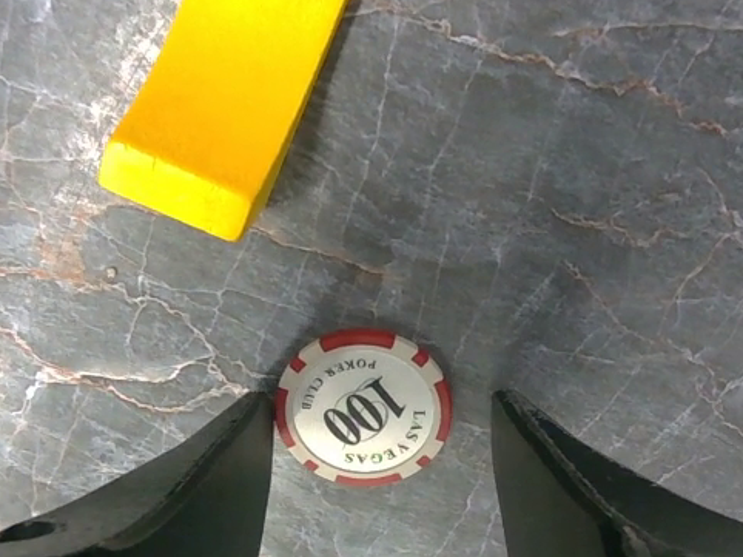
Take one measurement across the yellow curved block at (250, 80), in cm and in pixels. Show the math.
Physical span ≈ 2.5 cm
Edges: (165, 46), (304, 102)
Span in the image = √((304 - 165)² + (102 - 46)²) = 150 px
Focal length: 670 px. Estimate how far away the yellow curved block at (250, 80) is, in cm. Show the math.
Distance = focal length · physical span / span in the image = 670 · 2.5 / 150 = 11.2 cm
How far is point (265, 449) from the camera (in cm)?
13.5
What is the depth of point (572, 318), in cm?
14.4
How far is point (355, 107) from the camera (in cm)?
12.7
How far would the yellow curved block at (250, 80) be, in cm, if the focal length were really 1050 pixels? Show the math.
Distance = focal length · physical span / span in the image = 1050 · 2.5 / 150 = 17.5 cm
